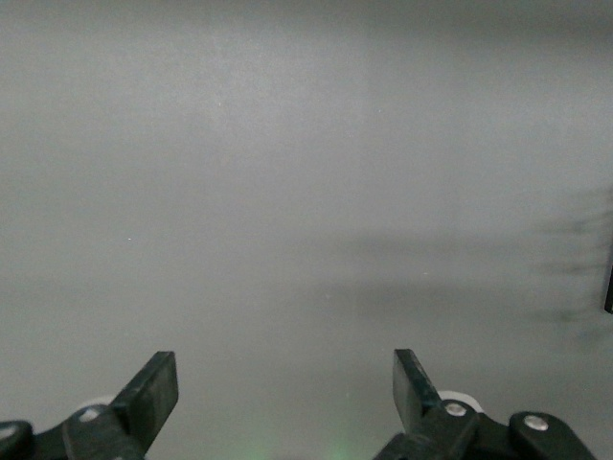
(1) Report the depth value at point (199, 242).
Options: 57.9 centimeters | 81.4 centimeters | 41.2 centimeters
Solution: 57.9 centimeters
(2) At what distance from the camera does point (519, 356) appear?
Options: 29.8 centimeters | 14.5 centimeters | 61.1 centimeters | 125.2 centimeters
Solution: 61.1 centimeters
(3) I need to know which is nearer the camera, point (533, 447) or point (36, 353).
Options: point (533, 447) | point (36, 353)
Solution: point (533, 447)
